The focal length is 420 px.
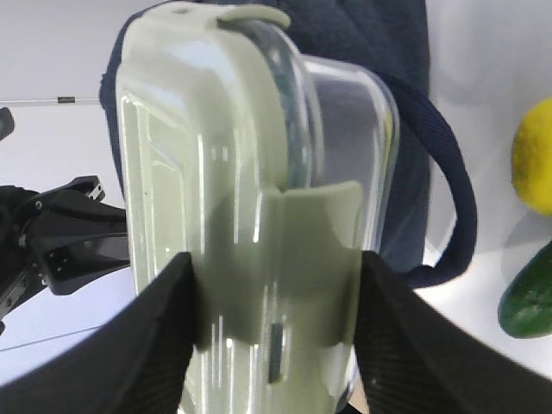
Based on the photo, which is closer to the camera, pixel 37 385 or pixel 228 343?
pixel 37 385

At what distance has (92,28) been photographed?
116.5 cm

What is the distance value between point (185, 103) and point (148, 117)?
0.04 m

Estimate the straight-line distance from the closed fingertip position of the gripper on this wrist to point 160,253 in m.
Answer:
0.05

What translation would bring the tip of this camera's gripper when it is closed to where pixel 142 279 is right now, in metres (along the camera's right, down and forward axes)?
(-0.052, 0.009, 0.047)

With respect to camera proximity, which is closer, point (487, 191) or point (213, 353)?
point (213, 353)

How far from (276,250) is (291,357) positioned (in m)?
0.03

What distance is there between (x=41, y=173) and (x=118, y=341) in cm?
125.2

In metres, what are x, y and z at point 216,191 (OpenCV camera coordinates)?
(-0.014, 0.000, 0.098)

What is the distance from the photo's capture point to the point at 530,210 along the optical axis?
0.29 metres

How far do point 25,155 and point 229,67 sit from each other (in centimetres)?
124.2

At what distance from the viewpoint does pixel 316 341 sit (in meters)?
0.10

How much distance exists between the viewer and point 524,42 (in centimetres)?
27.3

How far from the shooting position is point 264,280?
9.4 centimetres

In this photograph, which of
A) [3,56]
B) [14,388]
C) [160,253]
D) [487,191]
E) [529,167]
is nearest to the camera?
[14,388]

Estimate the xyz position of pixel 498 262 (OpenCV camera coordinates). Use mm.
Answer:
(163, 53, 315)

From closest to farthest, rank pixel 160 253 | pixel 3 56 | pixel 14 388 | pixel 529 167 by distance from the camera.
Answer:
pixel 14 388 → pixel 160 253 → pixel 529 167 → pixel 3 56

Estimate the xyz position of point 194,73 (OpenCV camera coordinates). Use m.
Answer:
(-0.020, -0.028, 0.103)

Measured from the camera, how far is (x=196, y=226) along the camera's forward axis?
0.11 metres

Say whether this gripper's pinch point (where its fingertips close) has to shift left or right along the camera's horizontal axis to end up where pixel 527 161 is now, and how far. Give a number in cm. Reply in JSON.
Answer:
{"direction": "right", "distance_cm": 14.1}

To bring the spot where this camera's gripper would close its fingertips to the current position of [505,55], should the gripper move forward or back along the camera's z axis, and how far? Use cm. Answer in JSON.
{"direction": "forward", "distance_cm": 16.6}

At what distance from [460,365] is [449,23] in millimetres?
315

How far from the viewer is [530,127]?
23.9 cm

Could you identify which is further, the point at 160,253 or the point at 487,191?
the point at 487,191

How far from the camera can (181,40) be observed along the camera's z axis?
111 mm

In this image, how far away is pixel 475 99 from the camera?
0.31 m
